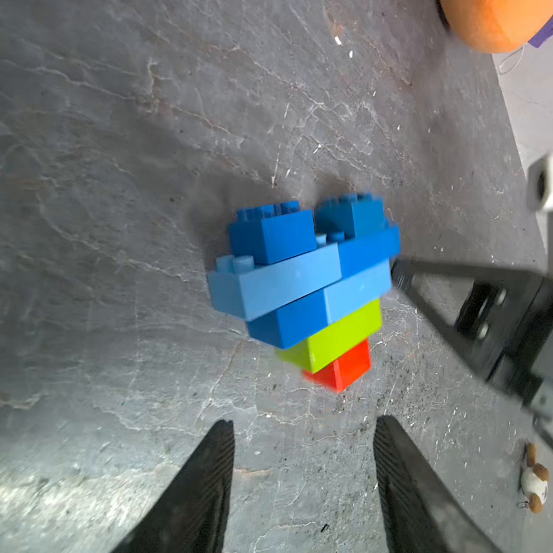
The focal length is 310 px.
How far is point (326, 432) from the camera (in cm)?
21.3
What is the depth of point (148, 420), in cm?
13.6
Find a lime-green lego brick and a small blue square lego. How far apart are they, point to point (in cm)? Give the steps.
Lime-green lego brick: at (319, 350), depth: about 16.7 cm
Small blue square lego: at (273, 231), depth: about 14.1 cm
Offset in the image plane: about 6.2 cm
Depth offset = 16.7 - 14.1 = 2.6 cm
Total distance = sqrt(offset in the image plane^2 + depth offset^2) = sqrt(6.2^2 + 2.6^2) = 6.7 cm
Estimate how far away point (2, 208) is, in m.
0.10
